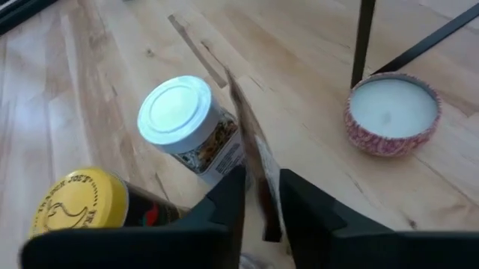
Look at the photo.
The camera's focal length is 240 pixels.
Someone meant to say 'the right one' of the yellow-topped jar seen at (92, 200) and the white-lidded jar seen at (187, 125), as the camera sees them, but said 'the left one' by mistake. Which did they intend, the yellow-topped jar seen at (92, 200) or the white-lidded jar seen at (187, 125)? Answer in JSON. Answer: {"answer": "the white-lidded jar"}
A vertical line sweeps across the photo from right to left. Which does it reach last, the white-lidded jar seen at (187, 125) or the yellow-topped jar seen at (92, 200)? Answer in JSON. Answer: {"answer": "the yellow-topped jar"}
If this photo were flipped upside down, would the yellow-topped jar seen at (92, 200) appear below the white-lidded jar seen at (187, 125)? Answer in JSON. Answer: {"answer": "no"}
